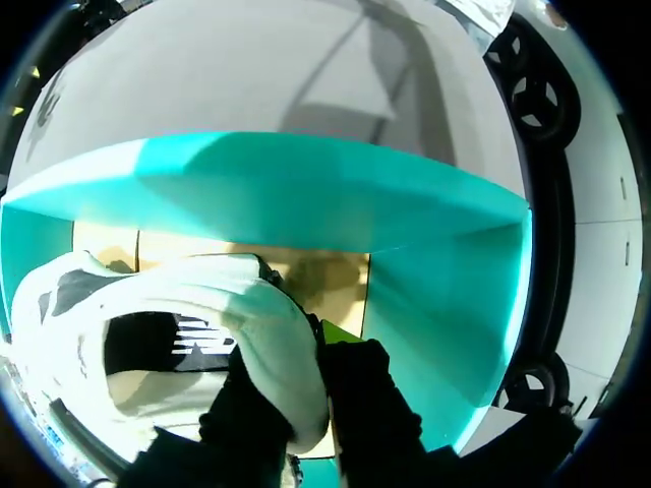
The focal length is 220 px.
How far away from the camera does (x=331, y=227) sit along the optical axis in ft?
0.274

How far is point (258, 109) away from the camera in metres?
0.172

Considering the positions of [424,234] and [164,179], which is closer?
[164,179]

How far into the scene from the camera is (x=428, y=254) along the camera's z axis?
0.094m

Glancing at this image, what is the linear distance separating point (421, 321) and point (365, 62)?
0.273 meters

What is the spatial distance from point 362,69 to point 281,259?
22.9 cm

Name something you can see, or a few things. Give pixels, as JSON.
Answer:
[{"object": "shoe", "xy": [154, 290]}]

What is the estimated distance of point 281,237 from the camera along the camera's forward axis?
0.121m

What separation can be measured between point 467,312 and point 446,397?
0.127 ft

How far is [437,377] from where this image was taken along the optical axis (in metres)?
0.070

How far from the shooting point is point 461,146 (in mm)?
199

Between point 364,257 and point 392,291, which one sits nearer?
point 392,291

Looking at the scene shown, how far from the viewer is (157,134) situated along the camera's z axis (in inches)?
6.21

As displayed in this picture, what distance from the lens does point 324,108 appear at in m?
0.179

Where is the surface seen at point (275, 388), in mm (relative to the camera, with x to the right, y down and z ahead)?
(-15, 50, 60)

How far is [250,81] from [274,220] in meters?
0.195

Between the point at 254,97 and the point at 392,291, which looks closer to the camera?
the point at 392,291

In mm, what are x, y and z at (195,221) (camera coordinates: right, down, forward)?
(-56, -10, 87)
